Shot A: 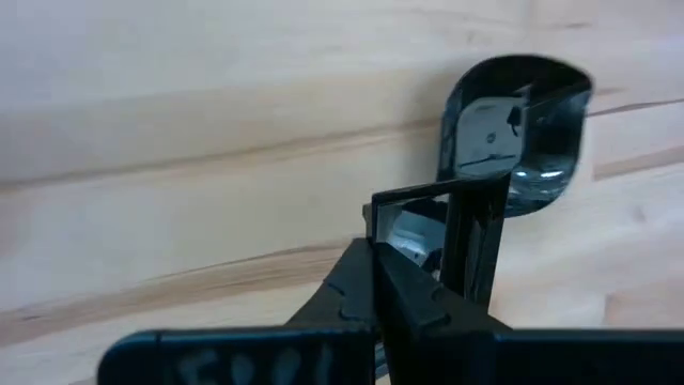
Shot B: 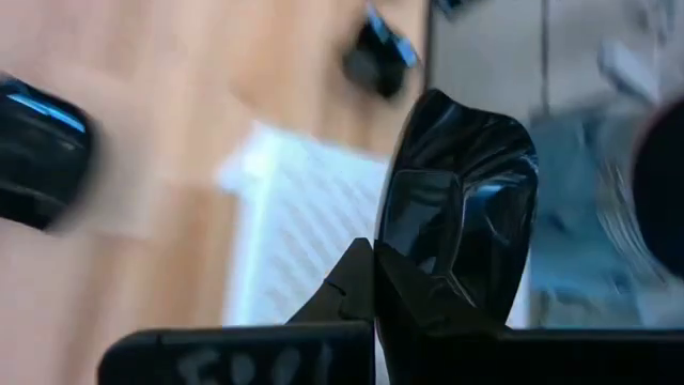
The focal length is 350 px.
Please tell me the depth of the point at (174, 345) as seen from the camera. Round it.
Approx. 4 cm

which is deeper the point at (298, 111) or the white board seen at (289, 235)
The point at (298, 111)

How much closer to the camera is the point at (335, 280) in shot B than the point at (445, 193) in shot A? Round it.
5 cm

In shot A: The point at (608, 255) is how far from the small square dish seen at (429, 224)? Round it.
Approx. 20 cm

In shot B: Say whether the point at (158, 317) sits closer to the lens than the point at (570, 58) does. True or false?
True

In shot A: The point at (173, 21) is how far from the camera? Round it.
Approx. 15 cm

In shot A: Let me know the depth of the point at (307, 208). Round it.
Approx. 18 cm

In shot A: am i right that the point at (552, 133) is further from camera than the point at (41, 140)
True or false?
True

